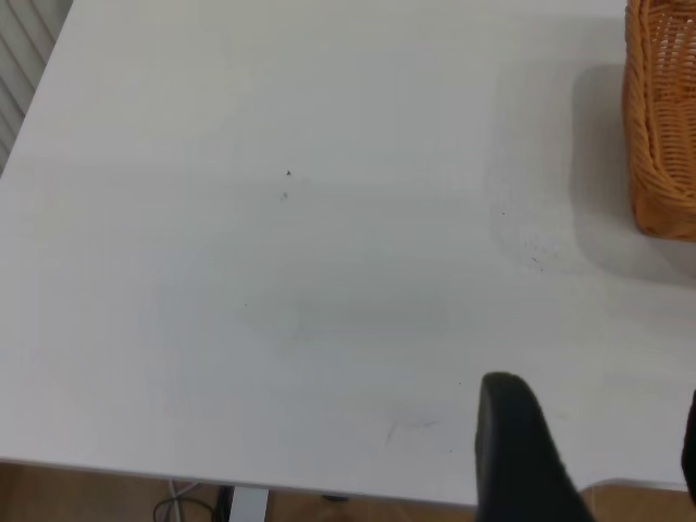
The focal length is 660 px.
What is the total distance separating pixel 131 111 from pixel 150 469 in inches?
11.06

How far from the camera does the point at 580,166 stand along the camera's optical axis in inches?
20.49

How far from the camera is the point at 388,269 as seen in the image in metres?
0.473

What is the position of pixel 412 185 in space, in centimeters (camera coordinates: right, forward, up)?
(4.4, 50.8, 6.4)

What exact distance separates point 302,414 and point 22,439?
6.74 inches

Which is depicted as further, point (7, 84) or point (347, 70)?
point (7, 84)

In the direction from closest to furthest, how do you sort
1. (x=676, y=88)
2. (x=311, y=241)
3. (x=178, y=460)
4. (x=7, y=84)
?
(x=178, y=460) → (x=311, y=241) → (x=676, y=88) → (x=7, y=84)

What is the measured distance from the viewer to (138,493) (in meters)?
1.107

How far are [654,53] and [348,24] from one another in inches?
9.80

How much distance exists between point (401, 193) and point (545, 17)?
229 mm

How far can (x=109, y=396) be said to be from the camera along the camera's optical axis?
0.425 m

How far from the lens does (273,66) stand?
0.557 meters

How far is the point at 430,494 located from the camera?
1.315 ft

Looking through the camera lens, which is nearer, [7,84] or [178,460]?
[178,460]

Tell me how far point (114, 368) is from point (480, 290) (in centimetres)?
25.0

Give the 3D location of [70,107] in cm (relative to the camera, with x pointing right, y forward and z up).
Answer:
(-22.5, 53.1, 12.8)

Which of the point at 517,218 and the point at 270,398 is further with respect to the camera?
the point at 517,218

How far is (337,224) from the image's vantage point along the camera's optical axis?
0.490 m

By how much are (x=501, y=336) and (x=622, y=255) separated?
11.4cm

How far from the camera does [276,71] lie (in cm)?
55.5

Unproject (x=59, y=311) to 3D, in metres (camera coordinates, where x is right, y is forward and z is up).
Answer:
(-0.199, 0.451, -0.029)

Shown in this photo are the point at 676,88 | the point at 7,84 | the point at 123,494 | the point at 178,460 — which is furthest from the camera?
the point at 123,494

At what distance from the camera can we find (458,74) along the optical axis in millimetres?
560
